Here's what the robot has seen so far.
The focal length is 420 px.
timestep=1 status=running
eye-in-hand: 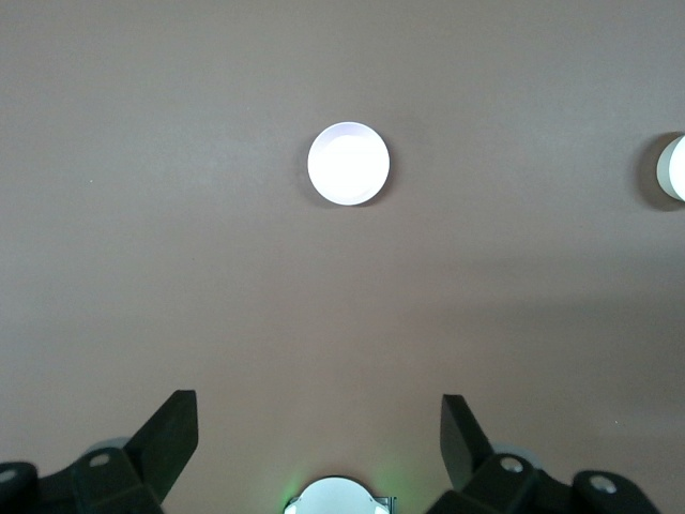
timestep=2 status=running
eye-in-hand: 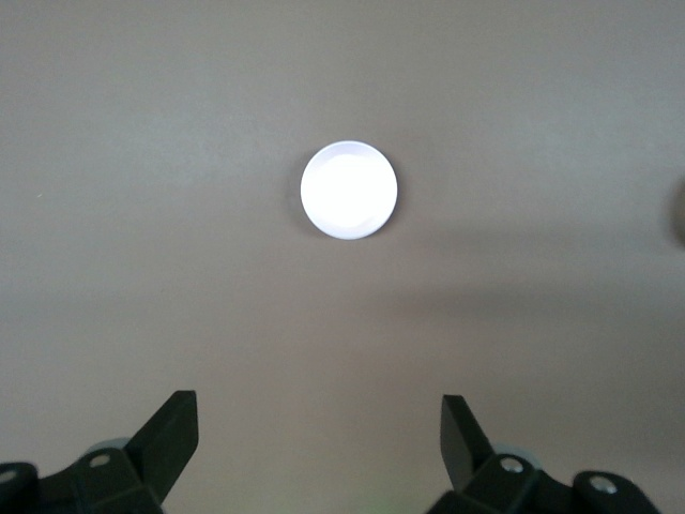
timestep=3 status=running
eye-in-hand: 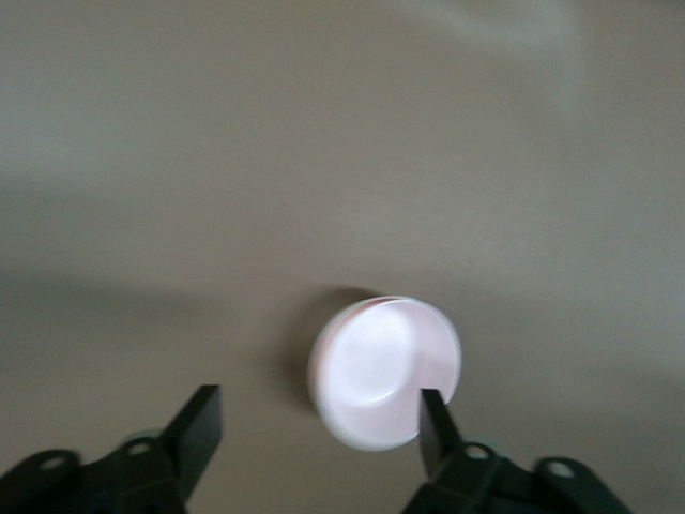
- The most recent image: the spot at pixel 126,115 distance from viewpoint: 0.31m.
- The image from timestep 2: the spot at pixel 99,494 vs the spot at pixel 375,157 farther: The spot at pixel 375,157.
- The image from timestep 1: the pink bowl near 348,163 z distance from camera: 0.63m.
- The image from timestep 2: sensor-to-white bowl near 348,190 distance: 0.53m.
